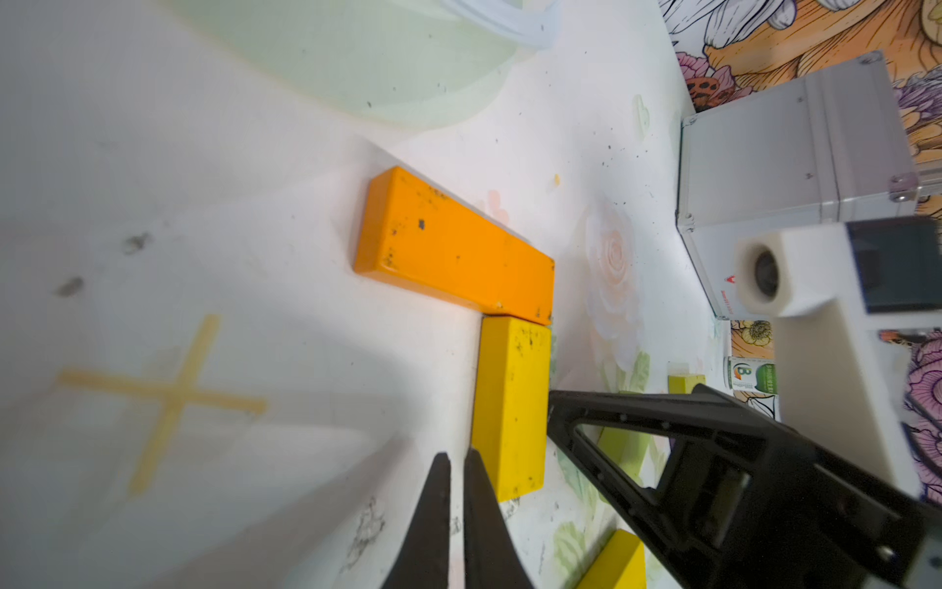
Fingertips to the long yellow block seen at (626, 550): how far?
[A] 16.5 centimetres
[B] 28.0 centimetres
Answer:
A
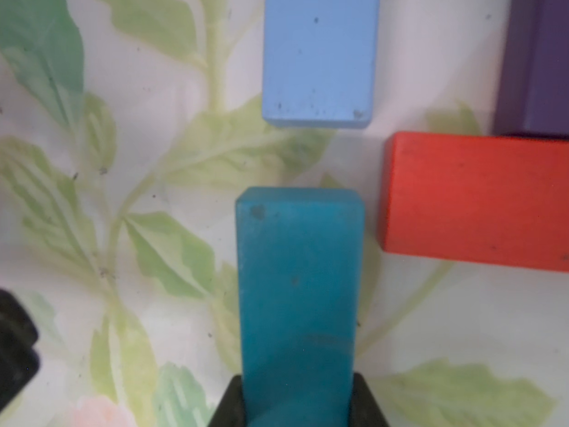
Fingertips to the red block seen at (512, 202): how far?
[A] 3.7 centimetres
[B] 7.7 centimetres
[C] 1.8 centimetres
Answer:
B
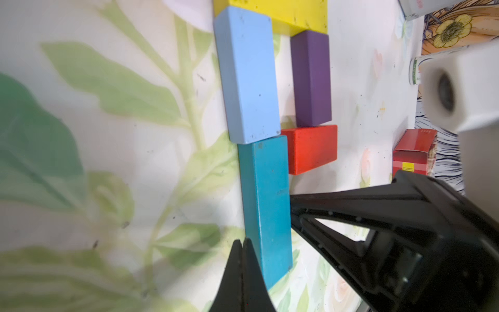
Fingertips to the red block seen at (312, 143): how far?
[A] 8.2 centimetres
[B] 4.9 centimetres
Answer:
A
